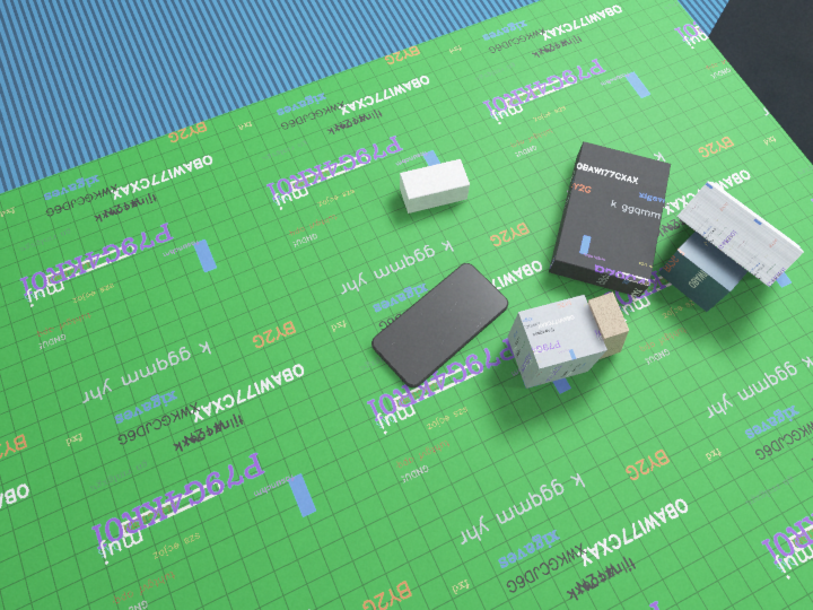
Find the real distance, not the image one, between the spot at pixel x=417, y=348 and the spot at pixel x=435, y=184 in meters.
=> 0.187
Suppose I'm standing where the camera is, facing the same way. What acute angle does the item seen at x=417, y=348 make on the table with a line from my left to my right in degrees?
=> 42
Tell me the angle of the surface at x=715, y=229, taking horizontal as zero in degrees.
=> 41
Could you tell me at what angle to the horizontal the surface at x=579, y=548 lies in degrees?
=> 0
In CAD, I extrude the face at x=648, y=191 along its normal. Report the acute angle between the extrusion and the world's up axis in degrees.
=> 0
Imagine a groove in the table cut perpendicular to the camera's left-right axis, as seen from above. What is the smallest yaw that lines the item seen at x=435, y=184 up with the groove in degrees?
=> 71
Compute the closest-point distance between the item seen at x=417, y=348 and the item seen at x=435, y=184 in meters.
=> 0.080
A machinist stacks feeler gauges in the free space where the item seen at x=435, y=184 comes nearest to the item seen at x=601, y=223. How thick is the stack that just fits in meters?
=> 0.110
